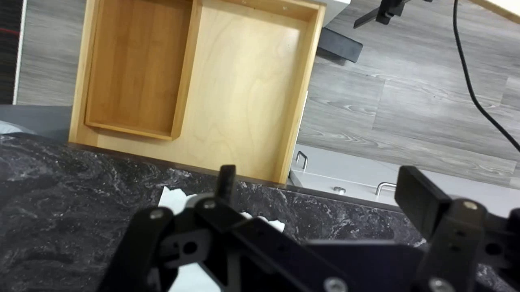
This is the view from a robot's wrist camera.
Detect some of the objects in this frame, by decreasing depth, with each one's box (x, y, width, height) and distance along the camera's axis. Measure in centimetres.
- white cabinet: [289, 144, 231, 73], 78.5 cm
- wooden tray: [69, 0, 256, 183], 58.4 cm

